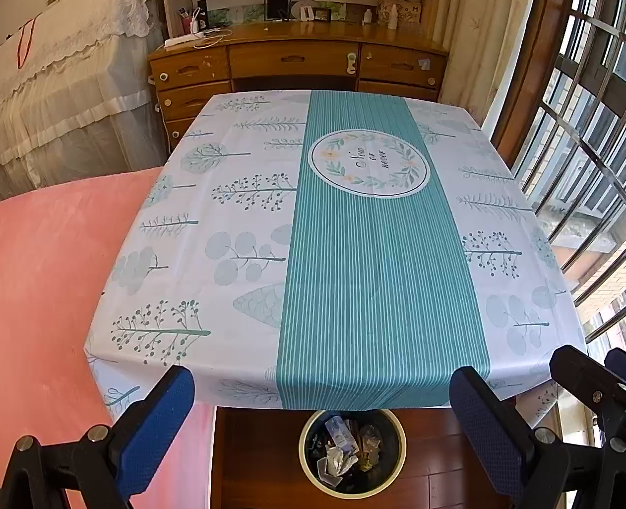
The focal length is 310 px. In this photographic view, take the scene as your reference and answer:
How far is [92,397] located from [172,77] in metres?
1.157

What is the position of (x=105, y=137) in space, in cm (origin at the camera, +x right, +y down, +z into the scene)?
(-91.9, -54.2, 105.9)

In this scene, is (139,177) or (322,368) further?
(139,177)

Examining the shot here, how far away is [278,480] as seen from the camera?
0.689 metres

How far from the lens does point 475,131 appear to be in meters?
0.594

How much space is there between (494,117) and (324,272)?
2.884 ft

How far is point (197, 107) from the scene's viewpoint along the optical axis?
3.677ft

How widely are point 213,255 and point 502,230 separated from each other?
41.5 centimetres

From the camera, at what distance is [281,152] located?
0.498 metres

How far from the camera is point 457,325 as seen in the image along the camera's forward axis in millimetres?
307

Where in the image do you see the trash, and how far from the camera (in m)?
(344, 449), 0.655 m

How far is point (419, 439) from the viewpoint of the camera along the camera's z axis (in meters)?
0.761

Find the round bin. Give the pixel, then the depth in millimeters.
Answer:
[307,464], 547 millimeters

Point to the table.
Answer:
(201, 225)

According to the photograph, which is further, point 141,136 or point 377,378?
point 141,136

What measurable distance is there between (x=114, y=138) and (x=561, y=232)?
230.5 cm

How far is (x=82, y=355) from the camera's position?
1.302ft

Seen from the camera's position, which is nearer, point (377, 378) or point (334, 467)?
point (377, 378)

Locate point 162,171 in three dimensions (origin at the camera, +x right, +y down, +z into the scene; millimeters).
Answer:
(-262, -150, 477)

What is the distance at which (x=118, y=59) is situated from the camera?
85.6 centimetres
